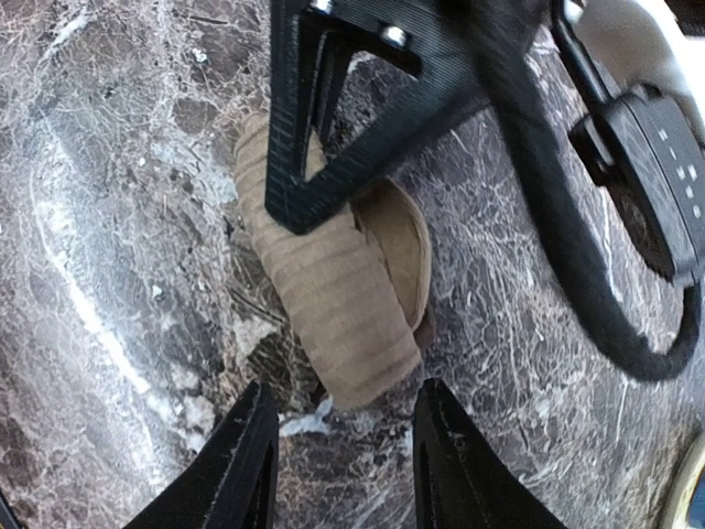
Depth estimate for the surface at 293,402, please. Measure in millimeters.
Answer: The depth is 130 mm.
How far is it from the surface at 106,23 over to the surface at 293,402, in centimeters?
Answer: approx 17.7 cm
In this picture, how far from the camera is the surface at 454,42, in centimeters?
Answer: Looks like 6.8 cm.
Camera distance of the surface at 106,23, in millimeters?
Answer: 119 mm, roughly.
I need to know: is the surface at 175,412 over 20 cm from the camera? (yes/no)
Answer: no
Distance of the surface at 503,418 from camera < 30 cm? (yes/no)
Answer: yes
